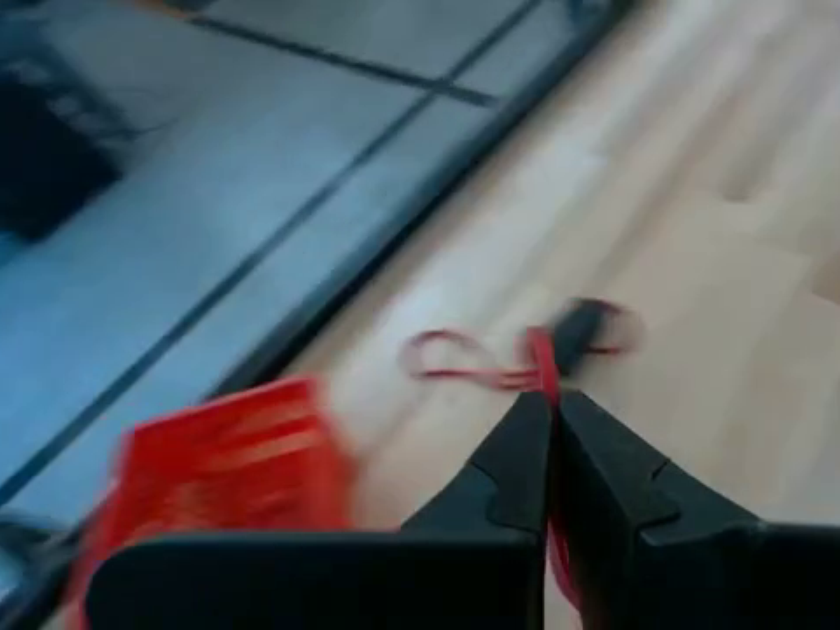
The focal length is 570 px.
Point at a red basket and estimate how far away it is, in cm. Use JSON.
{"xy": [237, 464], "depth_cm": 31.2}
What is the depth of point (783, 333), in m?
0.29
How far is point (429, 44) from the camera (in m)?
2.39
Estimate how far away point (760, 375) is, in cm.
28.2
